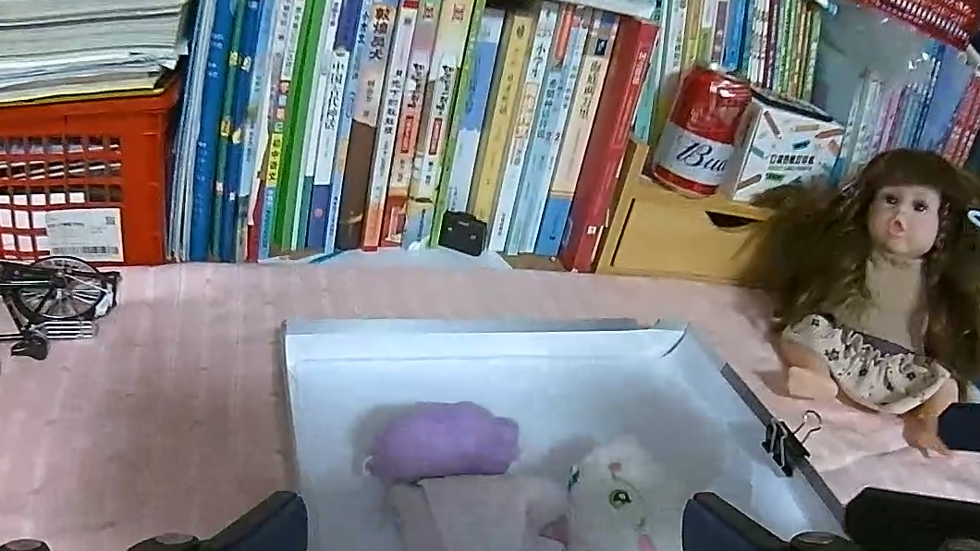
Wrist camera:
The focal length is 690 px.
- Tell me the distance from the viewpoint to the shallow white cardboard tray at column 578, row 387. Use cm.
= 46.4
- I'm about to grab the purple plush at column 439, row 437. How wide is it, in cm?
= 3.5
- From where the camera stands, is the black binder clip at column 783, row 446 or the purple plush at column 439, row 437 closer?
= purple plush
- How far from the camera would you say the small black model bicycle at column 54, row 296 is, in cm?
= 39.5
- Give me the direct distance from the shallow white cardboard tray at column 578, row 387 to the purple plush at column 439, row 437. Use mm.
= 169
